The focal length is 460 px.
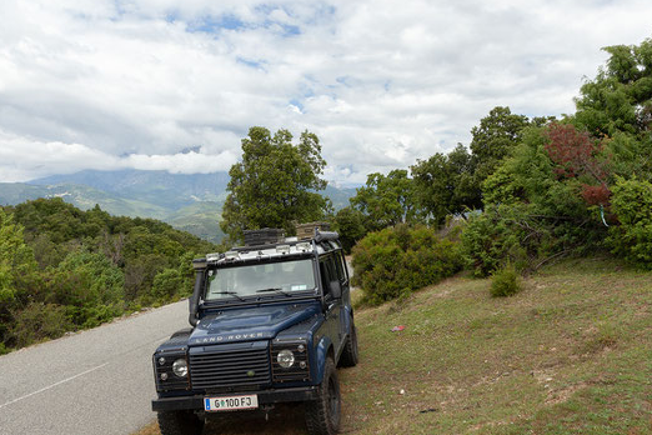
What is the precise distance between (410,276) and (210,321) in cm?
1002

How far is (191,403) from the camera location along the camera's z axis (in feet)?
15.9

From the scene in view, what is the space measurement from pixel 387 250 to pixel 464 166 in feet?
85.2

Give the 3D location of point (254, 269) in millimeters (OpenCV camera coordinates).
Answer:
(-1047, 754, 6602)

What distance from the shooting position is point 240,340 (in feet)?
16.2

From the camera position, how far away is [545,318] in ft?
27.9

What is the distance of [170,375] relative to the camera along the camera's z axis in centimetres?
498

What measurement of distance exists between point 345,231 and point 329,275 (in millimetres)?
41400

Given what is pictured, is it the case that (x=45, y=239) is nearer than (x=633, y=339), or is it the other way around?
(x=633, y=339)

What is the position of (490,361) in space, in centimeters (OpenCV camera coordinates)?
(257, 226, 725)

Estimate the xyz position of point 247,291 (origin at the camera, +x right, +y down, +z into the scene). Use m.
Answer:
(-1.11, 1.05, 6.44)

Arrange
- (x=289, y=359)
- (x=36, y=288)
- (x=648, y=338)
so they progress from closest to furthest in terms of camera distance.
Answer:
(x=289, y=359)
(x=648, y=338)
(x=36, y=288)

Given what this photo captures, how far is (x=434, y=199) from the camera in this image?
131ft

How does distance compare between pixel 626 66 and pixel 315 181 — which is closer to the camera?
pixel 626 66

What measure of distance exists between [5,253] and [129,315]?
5335mm

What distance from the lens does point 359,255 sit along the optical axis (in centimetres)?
1625

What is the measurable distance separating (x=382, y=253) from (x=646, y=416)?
11433 mm

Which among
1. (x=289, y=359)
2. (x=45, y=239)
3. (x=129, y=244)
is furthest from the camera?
(x=129, y=244)

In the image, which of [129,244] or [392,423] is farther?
[129,244]

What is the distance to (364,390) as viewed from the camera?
697 cm

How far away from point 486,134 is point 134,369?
33.8 metres

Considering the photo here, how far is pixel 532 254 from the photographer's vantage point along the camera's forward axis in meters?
13.2

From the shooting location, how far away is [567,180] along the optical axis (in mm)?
12253
